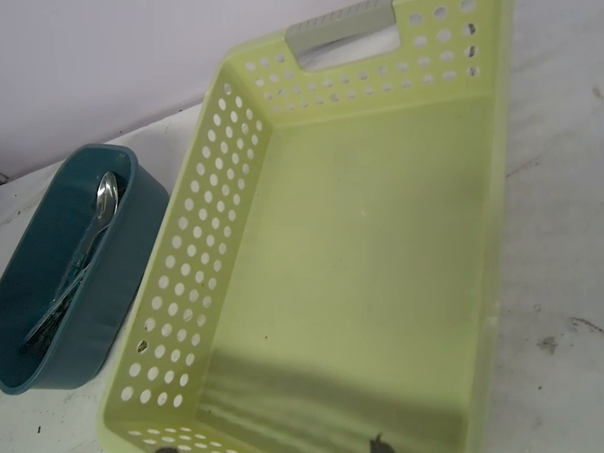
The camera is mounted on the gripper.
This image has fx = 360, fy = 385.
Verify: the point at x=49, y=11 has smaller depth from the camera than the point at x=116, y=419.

no

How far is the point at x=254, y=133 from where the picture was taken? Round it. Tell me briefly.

Around 0.34 m.

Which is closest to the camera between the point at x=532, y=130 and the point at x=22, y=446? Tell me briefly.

Should be the point at x=532, y=130.

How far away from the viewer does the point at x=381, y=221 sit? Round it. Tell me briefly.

The depth is 0.28 m.

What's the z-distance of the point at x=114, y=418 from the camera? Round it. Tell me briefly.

0.22 m from the camera.

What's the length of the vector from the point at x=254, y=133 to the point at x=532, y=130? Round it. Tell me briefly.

I get 0.21 m.

